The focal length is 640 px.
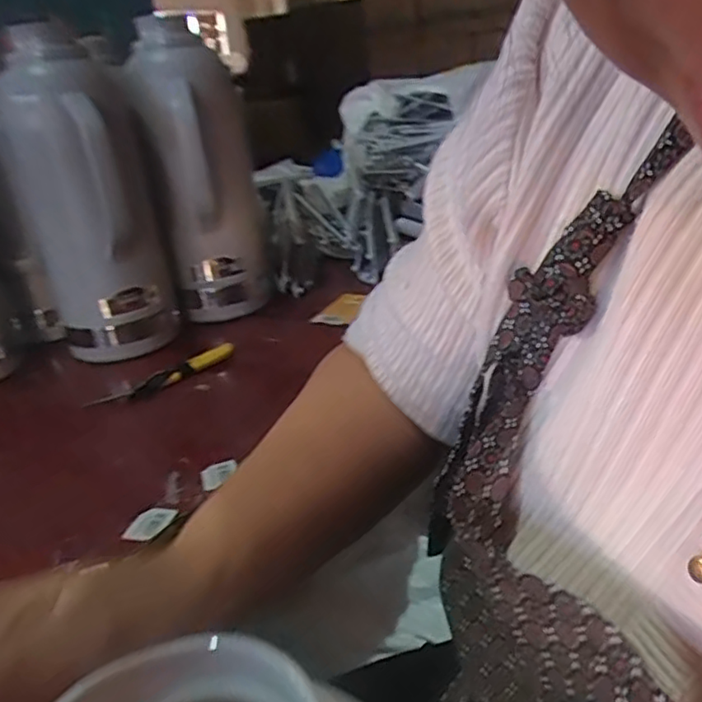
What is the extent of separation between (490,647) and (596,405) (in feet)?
0.339

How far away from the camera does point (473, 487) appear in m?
0.241

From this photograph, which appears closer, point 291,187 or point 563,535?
point 563,535

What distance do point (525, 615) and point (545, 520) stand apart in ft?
0.148

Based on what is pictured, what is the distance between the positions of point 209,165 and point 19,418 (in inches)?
13.55

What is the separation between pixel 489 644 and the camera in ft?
0.806

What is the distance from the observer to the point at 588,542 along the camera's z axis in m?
0.226

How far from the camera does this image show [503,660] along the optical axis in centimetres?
23.8

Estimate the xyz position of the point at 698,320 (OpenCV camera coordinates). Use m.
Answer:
(0.103, -0.009, 0.190)

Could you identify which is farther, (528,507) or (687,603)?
(528,507)

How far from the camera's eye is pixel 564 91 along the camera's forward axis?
0.726 feet

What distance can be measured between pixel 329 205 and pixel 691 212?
34.12 inches

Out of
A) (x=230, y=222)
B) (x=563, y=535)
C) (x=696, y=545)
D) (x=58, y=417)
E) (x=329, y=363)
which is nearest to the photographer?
(x=696, y=545)

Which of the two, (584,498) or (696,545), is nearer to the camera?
(696,545)

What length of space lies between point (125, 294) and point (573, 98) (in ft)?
1.963

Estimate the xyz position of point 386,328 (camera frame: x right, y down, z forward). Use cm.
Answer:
(2.0, -1.3, 36.1)

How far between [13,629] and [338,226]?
0.880 m

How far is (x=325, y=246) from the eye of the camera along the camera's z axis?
0.997m

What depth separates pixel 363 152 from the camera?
1.087 meters

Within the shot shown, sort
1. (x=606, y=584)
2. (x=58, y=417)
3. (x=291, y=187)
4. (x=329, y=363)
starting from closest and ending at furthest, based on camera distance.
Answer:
(x=606, y=584) → (x=329, y=363) → (x=58, y=417) → (x=291, y=187)

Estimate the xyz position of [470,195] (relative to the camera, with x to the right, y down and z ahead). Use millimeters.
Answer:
(49, -63, 259)

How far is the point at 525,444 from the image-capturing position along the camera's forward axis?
25.5cm

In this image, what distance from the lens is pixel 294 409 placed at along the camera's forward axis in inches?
14.96
